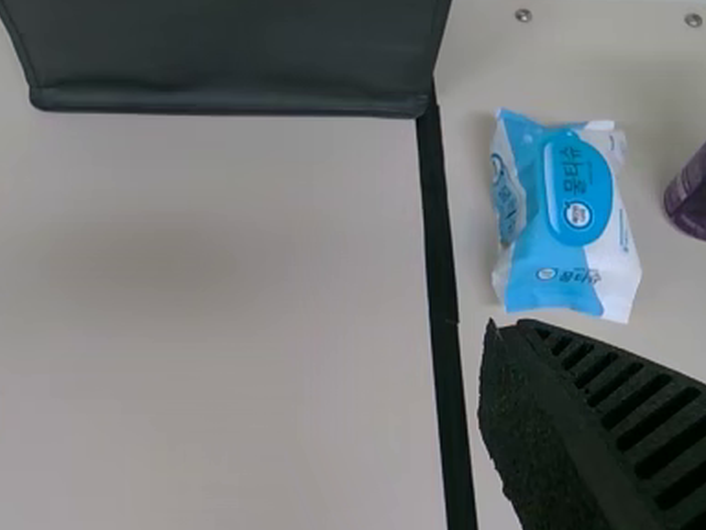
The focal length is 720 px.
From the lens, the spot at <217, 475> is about 412 mm away.
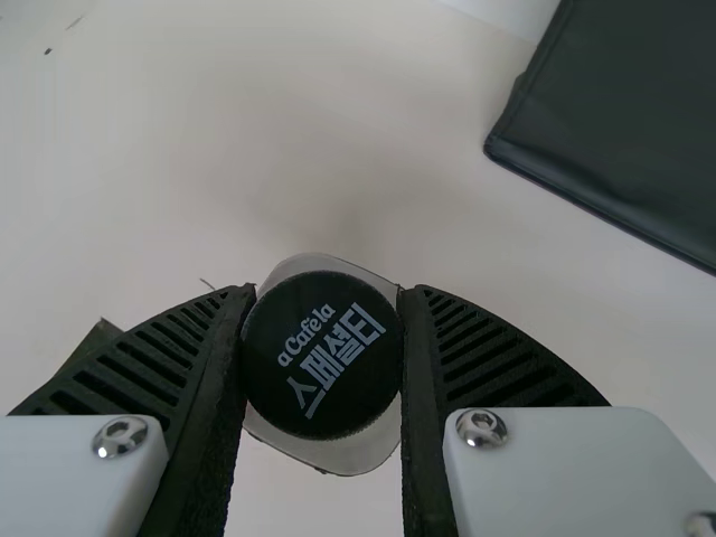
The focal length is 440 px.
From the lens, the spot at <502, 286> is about 308 mm away.
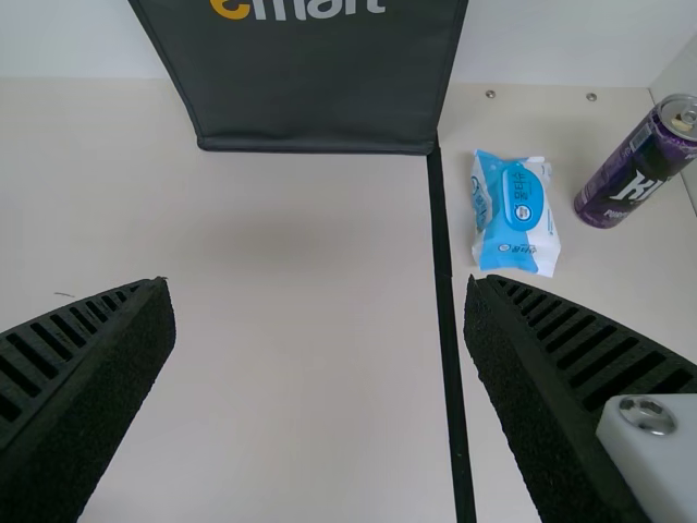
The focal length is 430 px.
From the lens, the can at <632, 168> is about 411 mm away.
